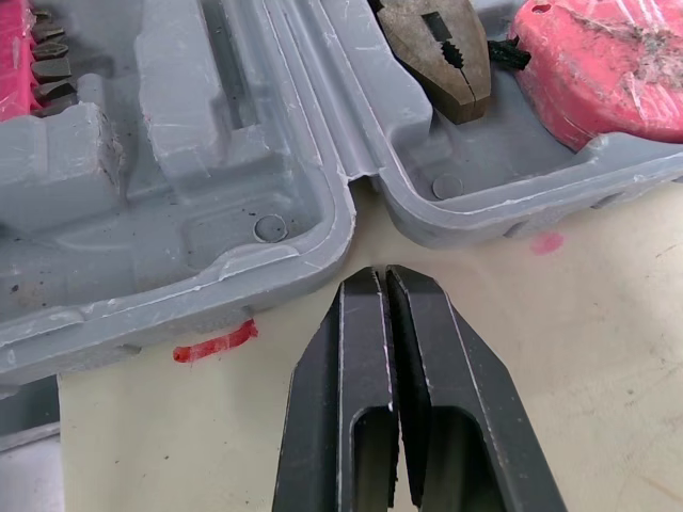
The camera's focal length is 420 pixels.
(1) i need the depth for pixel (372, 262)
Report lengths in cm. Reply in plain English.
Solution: The depth of pixel (372, 262) is 10.2 cm.
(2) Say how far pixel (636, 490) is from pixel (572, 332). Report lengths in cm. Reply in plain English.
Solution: Pixel (636, 490) and pixel (572, 332) sit about 3.3 cm from each other.
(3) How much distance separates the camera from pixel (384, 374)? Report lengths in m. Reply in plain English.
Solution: The camera sees pixel (384, 374) at a depth of 0.062 m.
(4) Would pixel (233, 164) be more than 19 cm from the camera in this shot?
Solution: no
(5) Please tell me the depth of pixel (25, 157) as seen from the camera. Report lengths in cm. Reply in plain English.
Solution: Pixel (25, 157) appears at a camera distance of 9.4 cm.
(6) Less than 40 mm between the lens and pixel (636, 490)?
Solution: no
